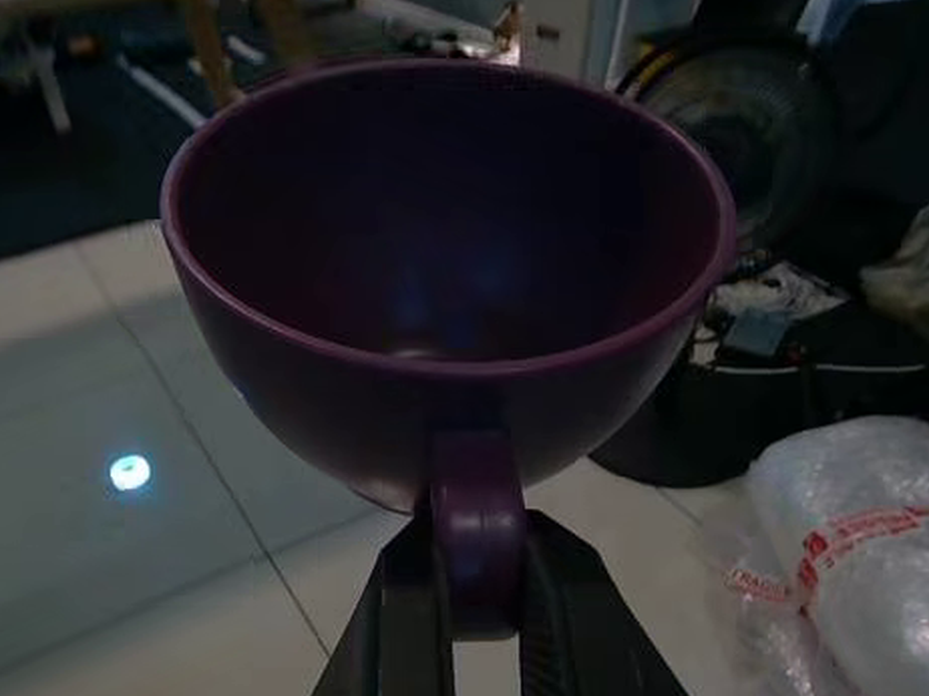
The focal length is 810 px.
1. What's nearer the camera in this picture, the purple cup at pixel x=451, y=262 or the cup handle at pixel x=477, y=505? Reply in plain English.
When the purple cup at pixel x=451, y=262 and the cup handle at pixel x=477, y=505 are compared by distance to the camera, the closer is the cup handle.
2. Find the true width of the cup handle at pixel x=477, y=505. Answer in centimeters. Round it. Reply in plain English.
The true width of the cup handle at pixel x=477, y=505 is 1 cm.
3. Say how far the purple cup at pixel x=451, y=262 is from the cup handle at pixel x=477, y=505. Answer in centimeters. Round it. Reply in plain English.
The straight-line distance between the purple cup at pixel x=451, y=262 and the cup handle at pixel x=477, y=505 is 9 cm.
